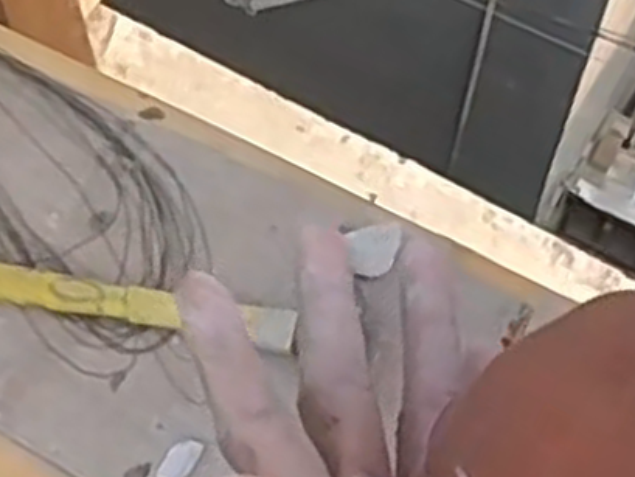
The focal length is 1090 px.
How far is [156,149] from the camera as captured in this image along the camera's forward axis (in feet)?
2.300

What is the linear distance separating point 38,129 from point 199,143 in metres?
0.110

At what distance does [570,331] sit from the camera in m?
0.237

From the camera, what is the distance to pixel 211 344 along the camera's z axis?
0.958 feet

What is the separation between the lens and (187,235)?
678 millimetres

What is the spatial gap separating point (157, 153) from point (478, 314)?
0.225m

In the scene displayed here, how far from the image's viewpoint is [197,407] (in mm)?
639

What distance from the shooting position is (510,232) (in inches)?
102.11

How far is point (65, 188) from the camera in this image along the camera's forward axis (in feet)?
2.276

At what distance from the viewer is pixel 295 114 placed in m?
2.718

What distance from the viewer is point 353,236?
0.670 metres

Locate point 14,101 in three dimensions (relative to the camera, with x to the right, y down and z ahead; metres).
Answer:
(-0.206, -0.093, 0.723)

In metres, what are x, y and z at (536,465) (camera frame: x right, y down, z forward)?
(0.041, 0.043, 0.217)

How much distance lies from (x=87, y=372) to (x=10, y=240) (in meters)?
0.102

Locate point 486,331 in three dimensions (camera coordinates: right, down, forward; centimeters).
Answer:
(9.6, 5.3, 65.0)
